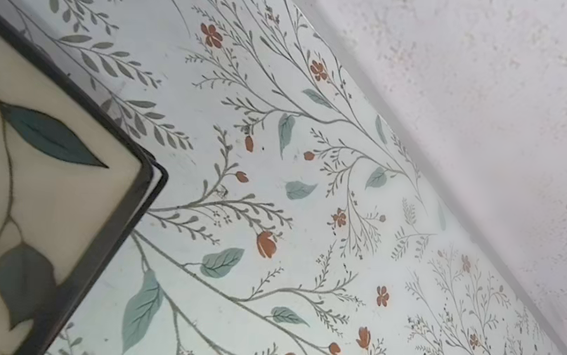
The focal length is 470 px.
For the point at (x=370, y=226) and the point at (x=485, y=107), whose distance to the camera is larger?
the point at (x=485, y=107)

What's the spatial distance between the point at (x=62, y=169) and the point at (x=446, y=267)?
34.3 cm

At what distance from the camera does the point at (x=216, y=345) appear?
27.1 cm

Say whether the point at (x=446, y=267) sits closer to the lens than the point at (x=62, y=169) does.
no

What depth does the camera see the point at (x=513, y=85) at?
41.5 cm

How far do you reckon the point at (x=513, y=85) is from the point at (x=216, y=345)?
33.2 cm

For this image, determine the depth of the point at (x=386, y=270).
38.0 cm

